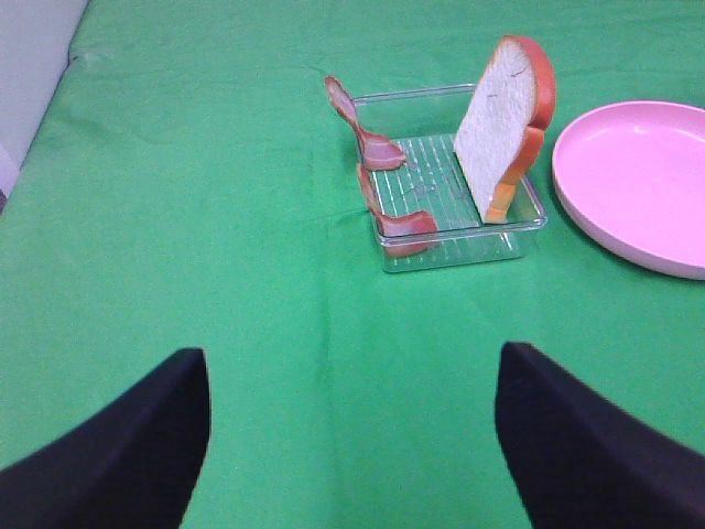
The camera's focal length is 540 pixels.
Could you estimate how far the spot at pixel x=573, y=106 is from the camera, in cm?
59.3 centimetres

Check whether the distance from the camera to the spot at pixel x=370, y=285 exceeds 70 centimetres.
Nope

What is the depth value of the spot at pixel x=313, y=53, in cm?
67.8 centimetres

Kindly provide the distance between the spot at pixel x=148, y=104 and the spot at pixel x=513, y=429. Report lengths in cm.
60.0 centimetres

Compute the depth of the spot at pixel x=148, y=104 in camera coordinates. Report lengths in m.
0.616 metres

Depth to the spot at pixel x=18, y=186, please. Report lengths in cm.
53.1 centimetres

